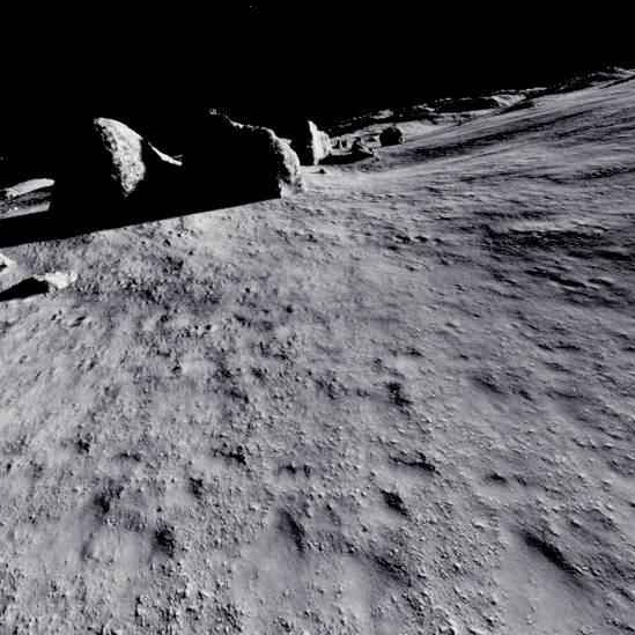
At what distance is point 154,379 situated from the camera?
37.7 feet

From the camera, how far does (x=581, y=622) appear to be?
487cm

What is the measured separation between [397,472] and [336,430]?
179cm

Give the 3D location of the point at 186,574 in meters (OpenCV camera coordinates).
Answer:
(-2.23, 4.38, 6.15)

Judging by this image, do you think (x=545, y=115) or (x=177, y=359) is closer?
(x=177, y=359)

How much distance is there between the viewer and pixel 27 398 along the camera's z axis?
11063mm

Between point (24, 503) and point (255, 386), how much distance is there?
18.6ft

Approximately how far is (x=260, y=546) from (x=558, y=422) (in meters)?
6.60

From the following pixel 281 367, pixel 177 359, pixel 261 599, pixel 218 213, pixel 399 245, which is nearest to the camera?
pixel 261 599

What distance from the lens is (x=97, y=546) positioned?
674 cm

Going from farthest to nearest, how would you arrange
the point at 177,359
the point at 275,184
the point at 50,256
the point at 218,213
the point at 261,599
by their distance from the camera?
the point at 275,184, the point at 218,213, the point at 50,256, the point at 177,359, the point at 261,599

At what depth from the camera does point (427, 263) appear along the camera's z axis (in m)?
17.0

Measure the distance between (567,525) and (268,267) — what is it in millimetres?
15841

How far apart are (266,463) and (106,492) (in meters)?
3.47

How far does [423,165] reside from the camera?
5840 cm

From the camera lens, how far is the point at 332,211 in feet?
91.3

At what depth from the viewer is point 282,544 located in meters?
6.42

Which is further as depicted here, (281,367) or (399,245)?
(399,245)

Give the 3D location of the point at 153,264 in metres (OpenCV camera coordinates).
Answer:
(-9.28, -2.99, 20.94)

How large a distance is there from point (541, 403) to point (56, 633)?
1010 centimetres

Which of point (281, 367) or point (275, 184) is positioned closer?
point (281, 367)

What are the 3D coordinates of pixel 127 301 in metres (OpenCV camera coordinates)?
(-8.73, -0.73, 16.99)

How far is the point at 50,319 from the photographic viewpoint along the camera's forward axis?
51.1ft
